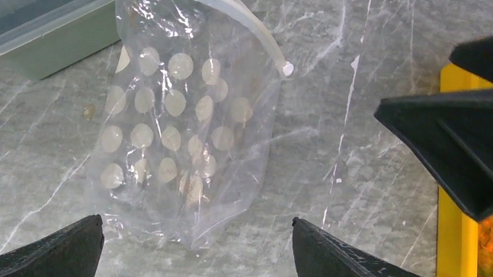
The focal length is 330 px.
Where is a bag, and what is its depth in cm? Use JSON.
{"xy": [177, 160], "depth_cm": 39.9}
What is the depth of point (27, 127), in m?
0.374
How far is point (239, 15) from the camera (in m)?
0.286
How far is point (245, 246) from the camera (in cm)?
40.7
